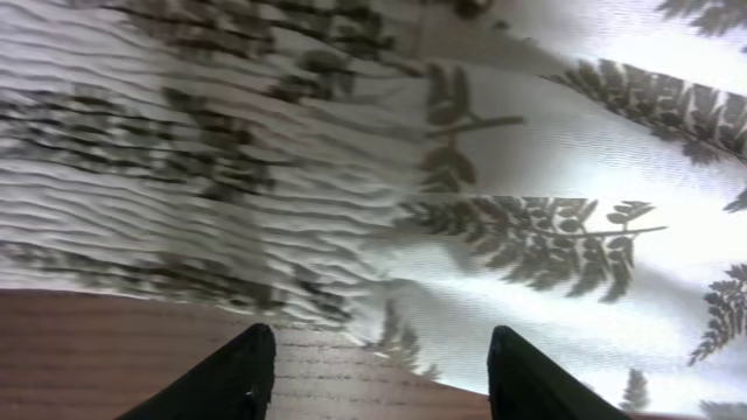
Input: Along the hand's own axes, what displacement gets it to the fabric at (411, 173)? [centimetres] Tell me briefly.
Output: Go 1.1 cm right, 3.3 cm up and 3.5 cm forward.
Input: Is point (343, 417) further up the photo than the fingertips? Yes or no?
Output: No.
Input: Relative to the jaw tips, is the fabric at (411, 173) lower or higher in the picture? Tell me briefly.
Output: In the picture, the fabric at (411, 173) appears higher than the jaw tips.
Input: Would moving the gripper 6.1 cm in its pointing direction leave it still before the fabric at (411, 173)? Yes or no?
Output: No
